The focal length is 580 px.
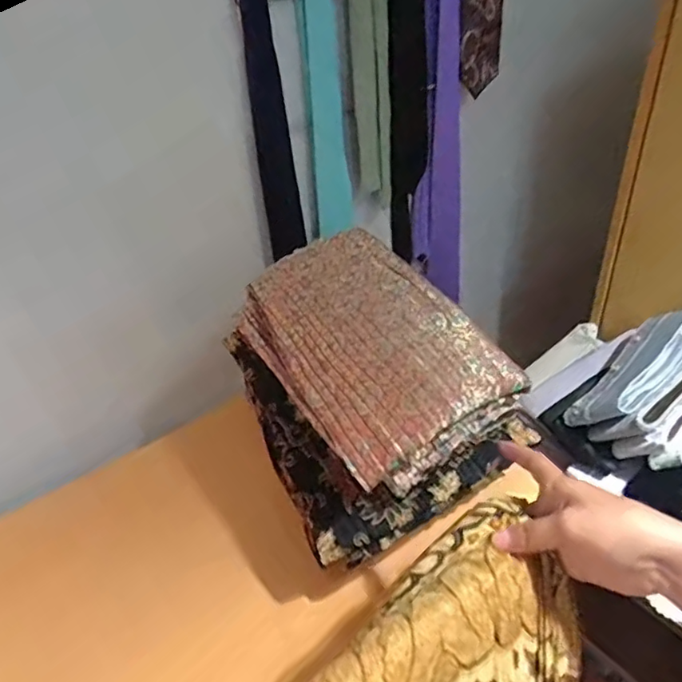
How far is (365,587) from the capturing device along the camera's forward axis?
2.074 ft

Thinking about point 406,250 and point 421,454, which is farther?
point 406,250

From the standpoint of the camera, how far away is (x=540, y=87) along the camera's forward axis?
95.8 cm

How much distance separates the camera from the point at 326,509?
0.577 m

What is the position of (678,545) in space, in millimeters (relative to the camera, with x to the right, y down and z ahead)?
(200, 120, 352)

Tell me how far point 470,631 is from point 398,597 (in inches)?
2.11

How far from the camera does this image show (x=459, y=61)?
83.1 cm

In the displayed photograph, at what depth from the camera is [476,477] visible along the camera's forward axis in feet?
1.983

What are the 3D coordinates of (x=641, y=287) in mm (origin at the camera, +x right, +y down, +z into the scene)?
(528, -96, 1007)

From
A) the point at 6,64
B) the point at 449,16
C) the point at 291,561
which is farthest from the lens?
the point at 6,64

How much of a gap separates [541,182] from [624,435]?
0.583 meters

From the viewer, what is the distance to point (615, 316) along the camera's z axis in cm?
112.2

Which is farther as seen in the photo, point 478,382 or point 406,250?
point 406,250

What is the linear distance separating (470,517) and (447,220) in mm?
648

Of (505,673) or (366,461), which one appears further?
(366,461)

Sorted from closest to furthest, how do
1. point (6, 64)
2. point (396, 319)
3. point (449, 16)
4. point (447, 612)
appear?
point (447, 612)
point (396, 319)
point (449, 16)
point (6, 64)

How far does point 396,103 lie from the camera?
0.825m

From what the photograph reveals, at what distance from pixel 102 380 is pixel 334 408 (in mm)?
555

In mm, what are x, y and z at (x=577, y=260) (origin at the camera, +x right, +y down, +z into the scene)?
(480, -163, 1157)

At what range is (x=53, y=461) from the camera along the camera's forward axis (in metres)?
0.925

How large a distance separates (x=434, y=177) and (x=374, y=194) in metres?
0.127

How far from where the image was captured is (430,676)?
1.110 ft

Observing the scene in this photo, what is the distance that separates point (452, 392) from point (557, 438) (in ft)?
1.213
